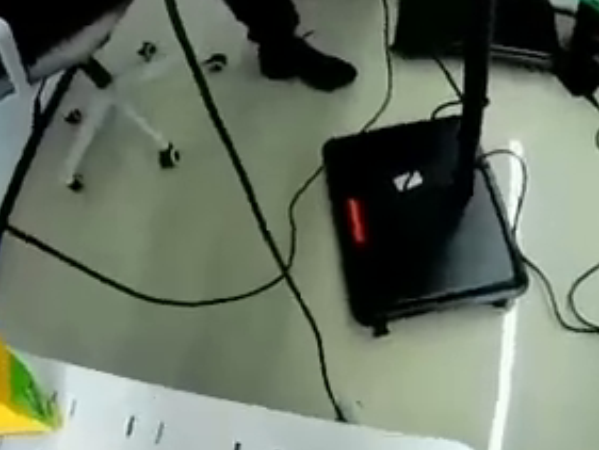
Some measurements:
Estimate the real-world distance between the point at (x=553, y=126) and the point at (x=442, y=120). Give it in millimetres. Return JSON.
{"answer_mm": 309}
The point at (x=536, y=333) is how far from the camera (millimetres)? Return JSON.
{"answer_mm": 782}
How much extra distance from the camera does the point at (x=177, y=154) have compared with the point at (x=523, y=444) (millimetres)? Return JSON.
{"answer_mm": 547}
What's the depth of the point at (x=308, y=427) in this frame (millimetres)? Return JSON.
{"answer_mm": 118}
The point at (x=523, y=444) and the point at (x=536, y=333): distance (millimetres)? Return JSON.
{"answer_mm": 222}
